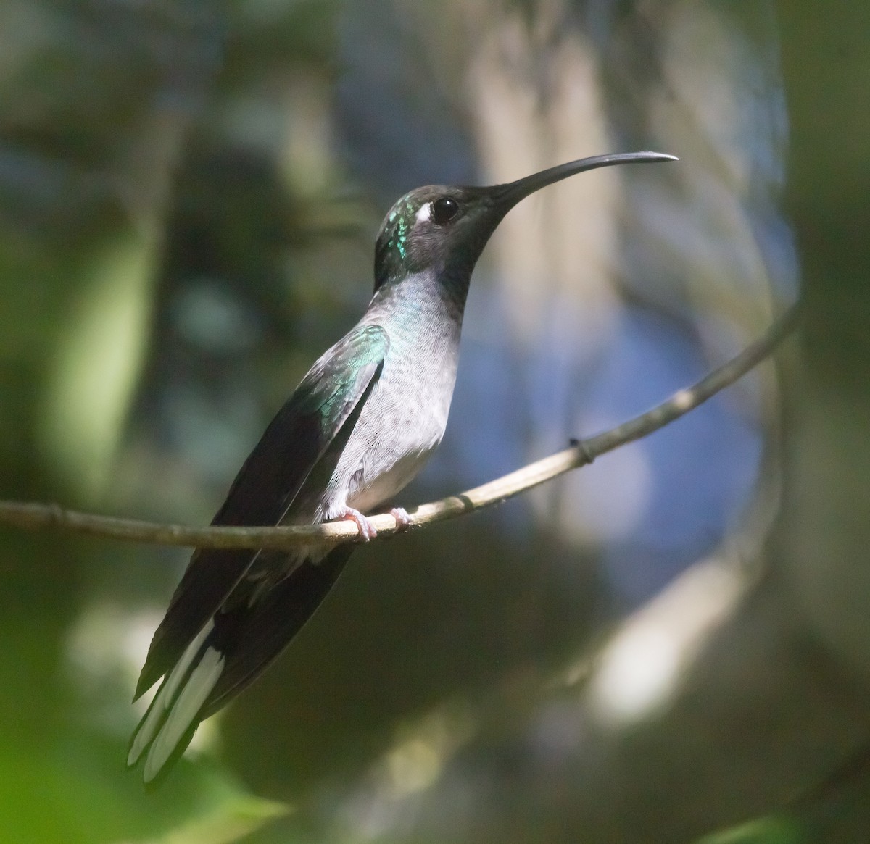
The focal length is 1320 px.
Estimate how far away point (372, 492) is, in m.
0.231
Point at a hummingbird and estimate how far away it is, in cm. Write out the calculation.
Location: (331, 456)
Opposite edges: (131, 765), (592, 156)
Apparent size = sqrt((592 - 131)^2 + (765 - 156)^2) = 764 px
Actual size: about 13.0 cm
Depth = focal length * actual size / apparent size = 1320 * 13.0 / 764 = 22.5 cm
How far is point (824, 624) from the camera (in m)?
0.264
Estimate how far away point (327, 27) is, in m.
0.320
